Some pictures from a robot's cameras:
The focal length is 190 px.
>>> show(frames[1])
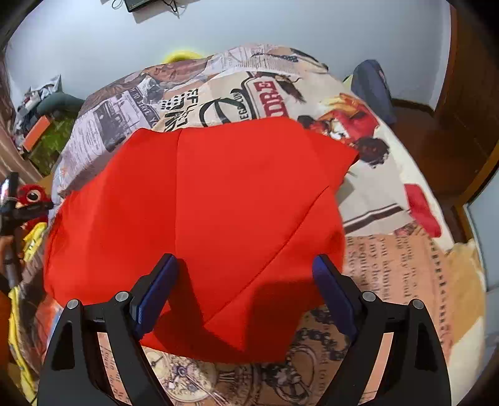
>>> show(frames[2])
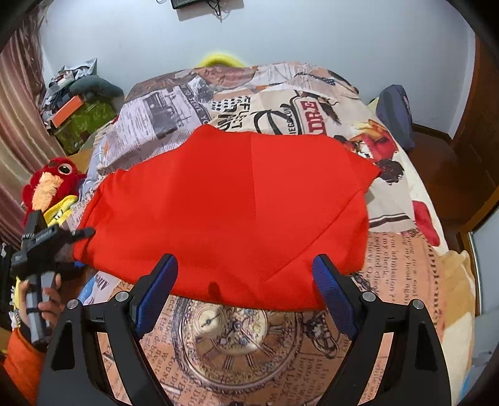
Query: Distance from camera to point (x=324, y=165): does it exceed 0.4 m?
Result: no
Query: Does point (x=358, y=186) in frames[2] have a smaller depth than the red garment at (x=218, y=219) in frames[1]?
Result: no
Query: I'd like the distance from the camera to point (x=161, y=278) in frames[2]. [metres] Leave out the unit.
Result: 0.088
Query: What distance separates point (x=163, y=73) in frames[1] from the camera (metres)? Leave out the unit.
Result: 0.398
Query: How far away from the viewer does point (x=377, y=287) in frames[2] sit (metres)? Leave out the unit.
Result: 0.165
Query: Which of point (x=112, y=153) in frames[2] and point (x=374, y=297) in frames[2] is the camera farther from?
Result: point (x=112, y=153) in frames[2]
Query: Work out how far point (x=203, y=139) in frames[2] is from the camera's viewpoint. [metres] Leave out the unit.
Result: 0.252
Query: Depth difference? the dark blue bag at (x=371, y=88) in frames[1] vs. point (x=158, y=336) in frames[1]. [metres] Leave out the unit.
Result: 0.692
